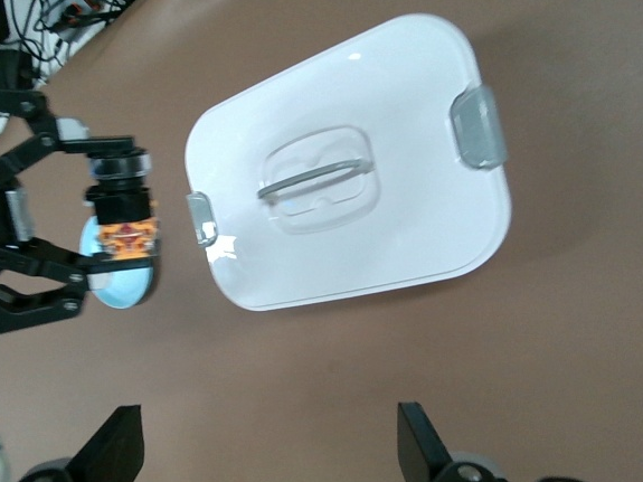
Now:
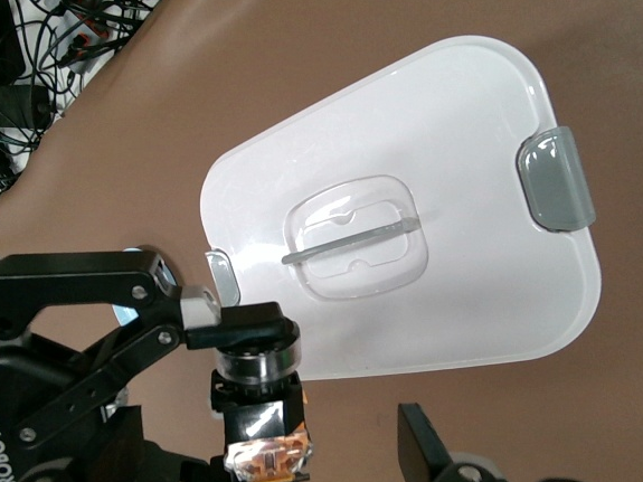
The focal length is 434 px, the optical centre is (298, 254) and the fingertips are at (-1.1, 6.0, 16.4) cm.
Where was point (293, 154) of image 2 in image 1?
[272, 108]
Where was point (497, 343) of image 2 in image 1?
[428, 264]
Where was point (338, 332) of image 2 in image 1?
[300, 263]
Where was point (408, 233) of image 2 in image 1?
[364, 173]
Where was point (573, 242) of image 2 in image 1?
[490, 177]
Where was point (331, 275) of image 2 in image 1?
[299, 212]
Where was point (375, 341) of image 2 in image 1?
[330, 269]
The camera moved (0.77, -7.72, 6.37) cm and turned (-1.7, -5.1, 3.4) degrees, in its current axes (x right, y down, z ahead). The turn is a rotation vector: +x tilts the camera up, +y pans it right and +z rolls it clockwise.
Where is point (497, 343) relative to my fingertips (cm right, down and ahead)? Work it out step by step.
Match in image 1: (428, 264)
Lens distortion: small
Corrected for the turn = (428, 264) rotated by (1.7, 5.1, -3.4) degrees = (471, 242)
Parallax in y = 242 − 343 = -101 px
Pixels from centre = 242 − 254 = -12 px
Depth = (focal length × move down − pixels from centre × move ahead) ÷ parallax = (434 × (-7.72) − (-12) × 6.37) ÷ (-101) = (-3350.48 − (-76.44)) ÷ (-101) = -3274.04 ÷ (-101) = 32.4 cm
Right of the camera = (x − centre x) × depth ÷ focal length = (497 − 298) × 32.4 ÷ 434 = 14.9 cm
Down from the camera = (y − centre y) × depth ÷ focal length = (343 − 254) × 32.4 ÷ 434 = 6.6 cm
From the fingertips = (right, down, depth) − fingertips = (14.9, 6.6, 32.4) − (-1.1, 6.0, 16.4) = (16.0, 0.6, 16.0) cm
Between the fingers? no
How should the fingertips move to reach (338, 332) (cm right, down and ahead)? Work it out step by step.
Match in image 1: (300, 263)
Lens distortion: small
Corrected for the turn = (300, 263) rotated by (1.7, 5.1, -3.4) degrees = (339, 249)
Parallax in y = 249 − 332 = -83 px
Pixels from centre = 249 − 254 = -5 px
Depth = (focal length × move down − pixels from centre × move ahead) ÷ parallax = (434 × (-7.72) − (-5) × 6.37) ÷ (-83) = (-3350.48 − (-31.85)) ÷ (-83) = -3318.63 ÷ (-83) = 40.0 cm
Right of the camera = (x − centre x) × depth ÷ focal length = (338 − 298) × 40.0 ÷ 434 = 3.7 cm
Down from the camera = (y − centre y) × depth ÷ focal length = (332 − 254) × 40.0 ÷ 434 = 7.2 cm
From the fingertips = (right, down, depth) − fingertips = (3.7, 7.2, 40.0) − (-1.1, 6.0, 16.4) = (4.8, 1.2, 23.6) cm
Between the fingers? no
